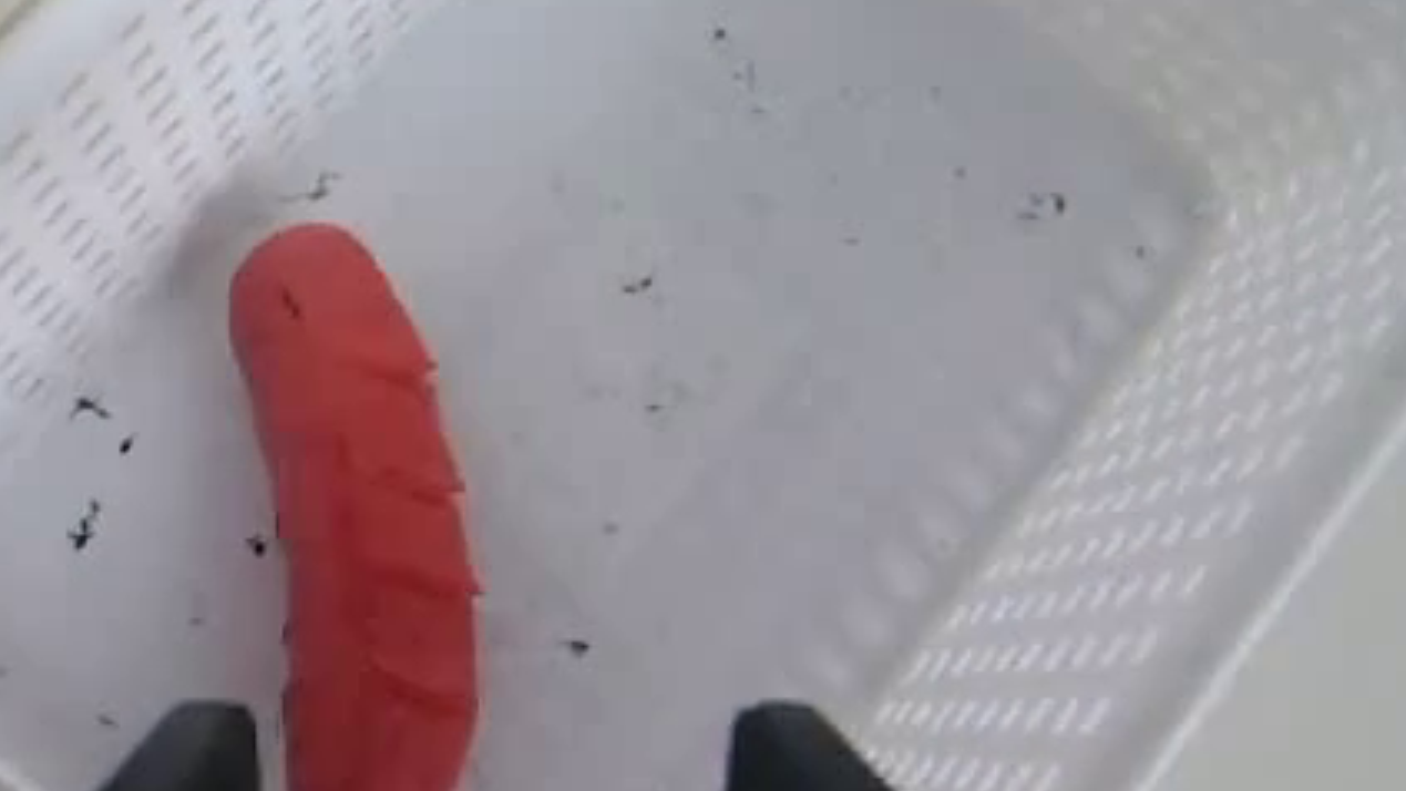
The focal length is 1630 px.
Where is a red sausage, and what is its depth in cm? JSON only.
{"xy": [363, 536], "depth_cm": 23.2}
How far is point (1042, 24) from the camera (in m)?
0.279
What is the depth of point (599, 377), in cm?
26.5
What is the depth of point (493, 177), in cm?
27.2
